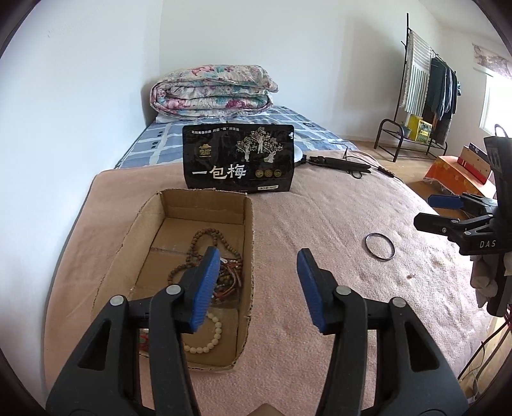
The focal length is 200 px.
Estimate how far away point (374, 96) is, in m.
1.669
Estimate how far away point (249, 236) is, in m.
0.264
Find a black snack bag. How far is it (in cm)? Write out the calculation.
Location: (238, 163)
Endpoints: (182, 157), (294, 159)
Apparent span = sqrt((294 - 182)^2 + (159 - 157)^2) = 112 px
Real span: about 23.6 cm
Distance from the camera = focal length * real span / apparent span = 200 * 23.6 / 112 = 42.1 cm
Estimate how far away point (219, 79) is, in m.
0.907
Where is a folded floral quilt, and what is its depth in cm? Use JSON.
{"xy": [212, 88], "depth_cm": 95.3}
